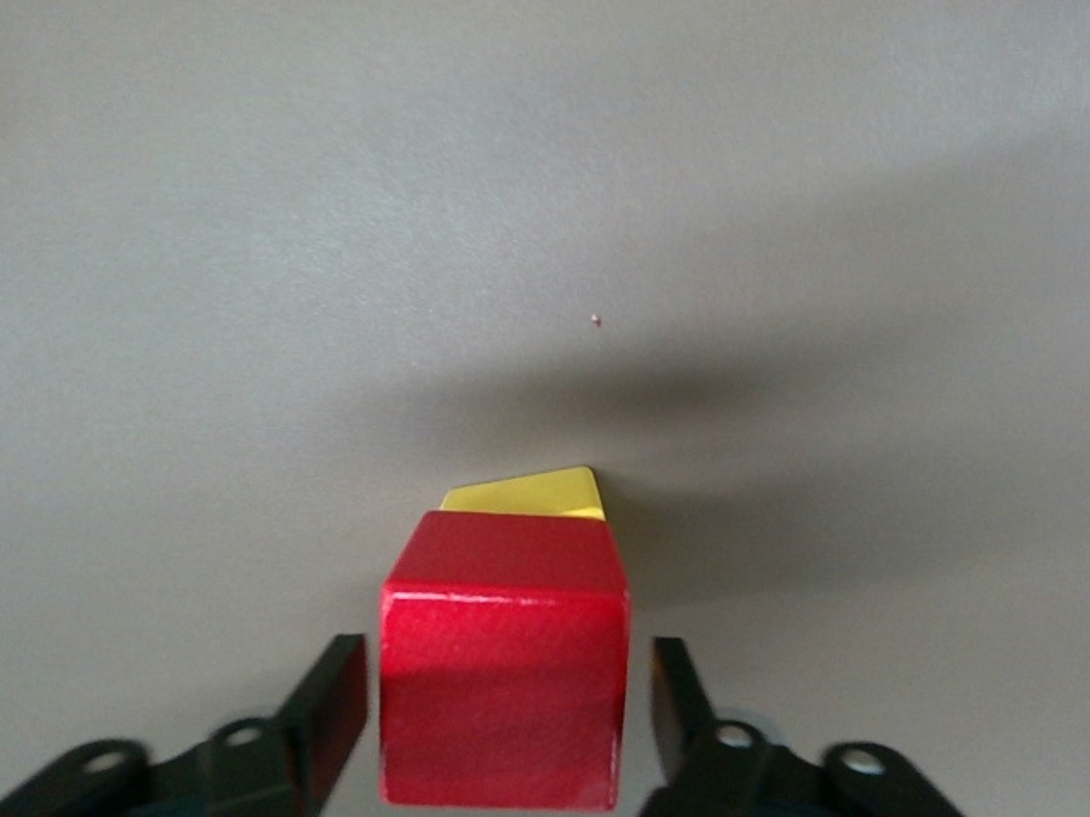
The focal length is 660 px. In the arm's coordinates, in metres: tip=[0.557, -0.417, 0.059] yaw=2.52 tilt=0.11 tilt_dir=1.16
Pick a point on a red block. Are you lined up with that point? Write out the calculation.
Red block: at (503, 681)
Spot straight below the gripper: (508, 665)
Offset right in the picture ≈ 0.001 m
Offset up in the picture ≈ 0.016 m, after correcting for the viewing angle (in raw pixels, the point is below the landing spot)
Picture right, in the arm's axes = (cos(yaw), sin(yaw)) = (cos(2.52), sin(2.52)) = (-0.813, 0.582)
Picture up, in the arm's axes = (-sin(yaw), cos(yaw)) = (-0.582, -0.813)
Move = offset right × picture right + offset up × picture up = 0.001 × (-0.813, 0.582) + 0.016 × (-0.582, -0.813) = (-0.010, -0.012) m
Goal = tip + move = (0.557, -0.417) + (-0.010, -0.012) = (0.547, -0.429) m
Distance to move = √((-0.010)² + (-0.012)²) = 0.016 m
Lined up (within 0.02 m)? 0.016 < 0.02, so yes
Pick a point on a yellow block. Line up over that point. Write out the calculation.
Yellow block: at (525, 494)
Spot straight below the gripper: (508, 665)
Offset right in the picture ≈ 0.005 m
Offset up in the picture ≈ 0.028 m
Picture right, in the arm's axes = (cos(yaw), sin(yaw)) = (cos(2.52), sin(2.52)) = (-0.813, 0.582)
Picture up, in the arm's axes = (-sin(yaw), cos(yaw)) = (-0.582, -0.813)
Move = offset right × picture right + offset up × picture up = 0.005 × (-0.813, 0.582) + 0.028 × (-0.582, -0.813) = (-0.020, -0.020) m
Goal = tip + move = (0.557, -0.417) + (-0.020, -0.020) = (0.537, -0.437) m
Distance to move = √((-0.020)² + (-0.020)²) = 0.028 m
Lined up to begin with (within 0.02 m)? 0.028 ≥ 0.02, so no
